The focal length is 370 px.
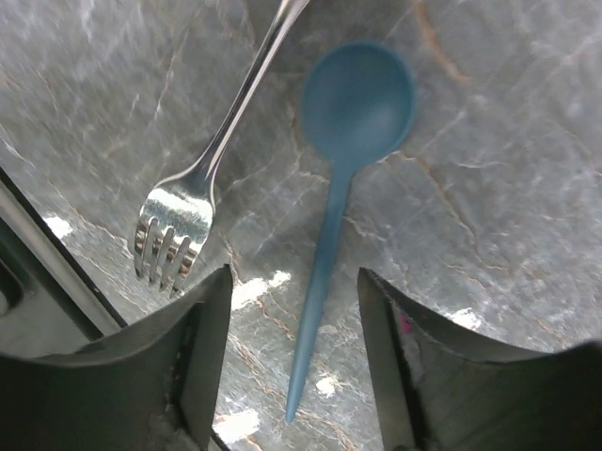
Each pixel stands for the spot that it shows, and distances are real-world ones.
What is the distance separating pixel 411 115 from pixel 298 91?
44mm

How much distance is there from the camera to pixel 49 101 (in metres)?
0.15

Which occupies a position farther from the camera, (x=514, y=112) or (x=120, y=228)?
(x=120, y=228)

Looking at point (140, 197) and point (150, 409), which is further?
point (140, 197)

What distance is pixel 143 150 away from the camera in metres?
0.15

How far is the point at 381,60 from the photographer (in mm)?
132

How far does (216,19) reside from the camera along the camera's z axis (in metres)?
0.14

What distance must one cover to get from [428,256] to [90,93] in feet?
0.52

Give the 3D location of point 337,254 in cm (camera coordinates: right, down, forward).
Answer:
(1.6, 1.2, 16.0)

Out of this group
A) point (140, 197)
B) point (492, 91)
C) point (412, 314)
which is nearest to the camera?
point (412, 314)

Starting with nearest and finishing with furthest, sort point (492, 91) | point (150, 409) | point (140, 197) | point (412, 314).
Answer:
point (150, 409) → point (412, 314) → point (492, 91) → point (140, 197)

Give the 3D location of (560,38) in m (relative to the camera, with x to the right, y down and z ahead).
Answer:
(0.092, -0.066, 0.128)

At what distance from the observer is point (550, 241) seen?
0.491 ft

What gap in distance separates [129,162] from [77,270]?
2.49 inches

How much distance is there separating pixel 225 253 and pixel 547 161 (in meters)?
0.14

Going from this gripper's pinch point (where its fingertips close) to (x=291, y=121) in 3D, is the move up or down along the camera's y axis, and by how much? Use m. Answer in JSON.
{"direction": "up", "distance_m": 0.062}

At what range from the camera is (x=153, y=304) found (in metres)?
0.18

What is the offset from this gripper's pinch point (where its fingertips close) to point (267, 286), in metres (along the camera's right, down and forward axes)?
(-0.013, 0.007, 0.019)

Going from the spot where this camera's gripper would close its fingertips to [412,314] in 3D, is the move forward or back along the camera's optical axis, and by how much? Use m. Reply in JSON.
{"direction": "back", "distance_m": 0.053}

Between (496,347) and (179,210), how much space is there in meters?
0.11

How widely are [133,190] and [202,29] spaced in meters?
0.07

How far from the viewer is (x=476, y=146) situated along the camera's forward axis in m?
0.14

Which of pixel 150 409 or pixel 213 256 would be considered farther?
pixel 213 256

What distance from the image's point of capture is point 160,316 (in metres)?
0.10

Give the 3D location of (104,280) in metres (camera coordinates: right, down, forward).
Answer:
(-0.094, 0.026, 0.176)

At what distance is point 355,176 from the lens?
0.491ft

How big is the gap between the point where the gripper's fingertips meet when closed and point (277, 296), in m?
0.03
